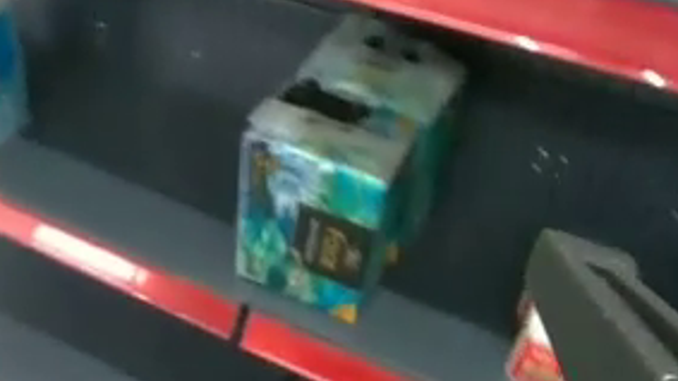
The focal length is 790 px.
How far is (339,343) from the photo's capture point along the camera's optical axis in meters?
0.76

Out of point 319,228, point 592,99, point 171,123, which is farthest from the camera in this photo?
point 171,123

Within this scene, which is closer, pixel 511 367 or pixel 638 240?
pixel 511 367

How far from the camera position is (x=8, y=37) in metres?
0.84

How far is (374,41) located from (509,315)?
0.995ft

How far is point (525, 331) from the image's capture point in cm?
73.4

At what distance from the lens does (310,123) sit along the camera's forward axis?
0.70 m

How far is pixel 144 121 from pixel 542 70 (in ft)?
1.49

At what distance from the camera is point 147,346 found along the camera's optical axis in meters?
1.15

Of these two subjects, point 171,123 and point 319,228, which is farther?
point 171,123

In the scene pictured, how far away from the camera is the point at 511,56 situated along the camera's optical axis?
827 millimetres

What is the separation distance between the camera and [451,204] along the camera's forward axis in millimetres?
923

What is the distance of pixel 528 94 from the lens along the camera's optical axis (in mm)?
848

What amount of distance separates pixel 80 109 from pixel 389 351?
49.8 centimetres

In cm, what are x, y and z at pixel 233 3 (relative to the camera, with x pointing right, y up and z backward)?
(-12.3, 21.1, -91.0)

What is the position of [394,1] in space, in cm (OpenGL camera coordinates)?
(3.0, 11.4, -51.0)

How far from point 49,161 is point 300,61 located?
316mm

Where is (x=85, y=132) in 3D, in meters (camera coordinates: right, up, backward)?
(-0.312, 0.073, -0.932)

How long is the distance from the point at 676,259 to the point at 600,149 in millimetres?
145

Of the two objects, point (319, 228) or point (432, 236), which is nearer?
point (319, 228)

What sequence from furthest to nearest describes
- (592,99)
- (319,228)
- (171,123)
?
(171,123)
(592,99)
(319,228)

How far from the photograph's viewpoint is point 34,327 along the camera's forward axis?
1.14 m

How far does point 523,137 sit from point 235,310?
350 mm
